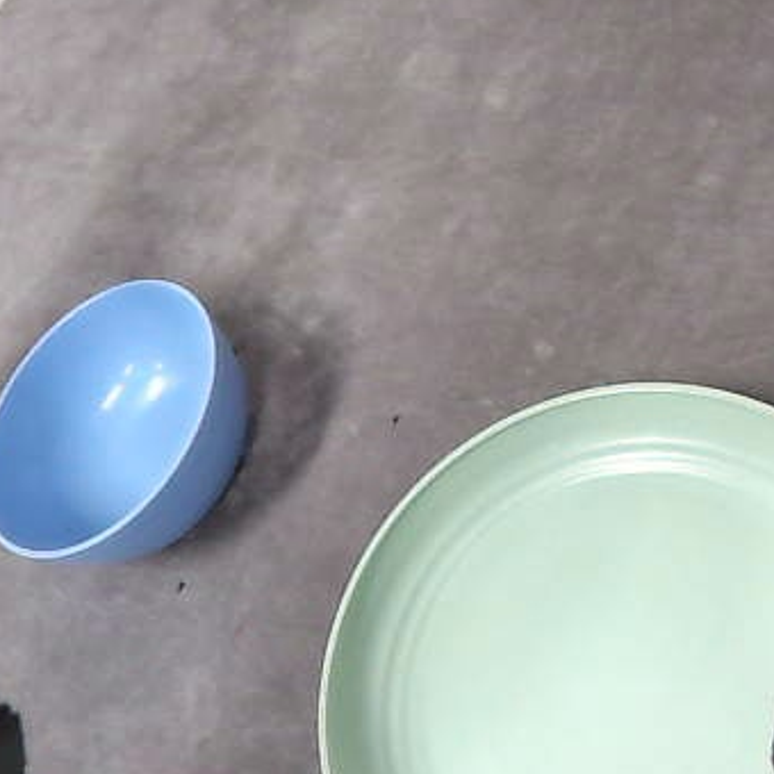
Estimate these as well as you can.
- Locate the plate at (579, 627) first; is the blue bowl at (114, 429) on its left or right side in the image?
- Left.
- With the plate at (579, 627) as the reference, is the blue bowl at (114, 429) down or up on screen?
- Up.
- Along the camera's depth axis, is the blue bowl at (114, 429) farther or closer than the plate at (579, 627)?
- Farther.
